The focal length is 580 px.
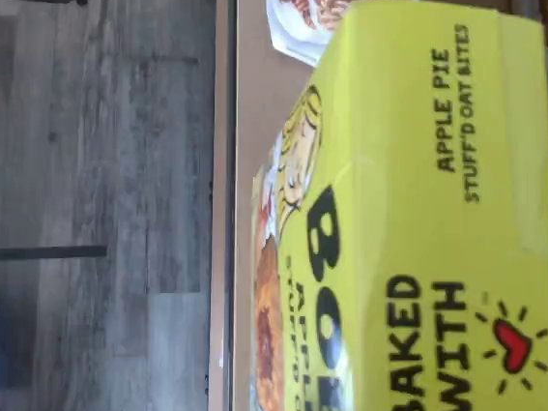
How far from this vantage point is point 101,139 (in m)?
1.022

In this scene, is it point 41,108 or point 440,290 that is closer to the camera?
point 440,290

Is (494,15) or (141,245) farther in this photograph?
(141,245)

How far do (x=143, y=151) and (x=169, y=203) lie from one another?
104 mm

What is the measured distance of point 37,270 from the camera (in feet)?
3.135

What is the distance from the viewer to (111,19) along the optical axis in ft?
3.536

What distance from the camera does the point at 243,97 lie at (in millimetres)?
288

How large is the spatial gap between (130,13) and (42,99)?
227 mm

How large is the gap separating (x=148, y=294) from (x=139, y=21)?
499 millimetres

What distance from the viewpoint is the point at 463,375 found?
0.370 ft

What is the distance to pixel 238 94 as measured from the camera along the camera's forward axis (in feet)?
0.948

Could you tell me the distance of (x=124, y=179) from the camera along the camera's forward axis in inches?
39.76

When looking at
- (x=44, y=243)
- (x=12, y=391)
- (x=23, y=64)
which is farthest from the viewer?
(x=23, y=64)

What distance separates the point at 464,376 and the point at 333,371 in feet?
0.092

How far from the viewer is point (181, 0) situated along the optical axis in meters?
1.106

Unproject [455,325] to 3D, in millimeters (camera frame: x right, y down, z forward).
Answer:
(36, 24, 115)

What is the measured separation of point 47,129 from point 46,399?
1.461 feet

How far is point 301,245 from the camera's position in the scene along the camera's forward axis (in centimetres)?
15.9

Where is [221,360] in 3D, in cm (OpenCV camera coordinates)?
(-7.8, 23.0, 86.6)

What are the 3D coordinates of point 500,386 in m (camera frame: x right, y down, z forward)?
(0.044, 0.035, 0.114)

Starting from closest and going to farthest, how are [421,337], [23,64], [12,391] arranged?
[421,337] → [12,391] → [23,64]

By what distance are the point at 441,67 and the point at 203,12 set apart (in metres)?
1.048
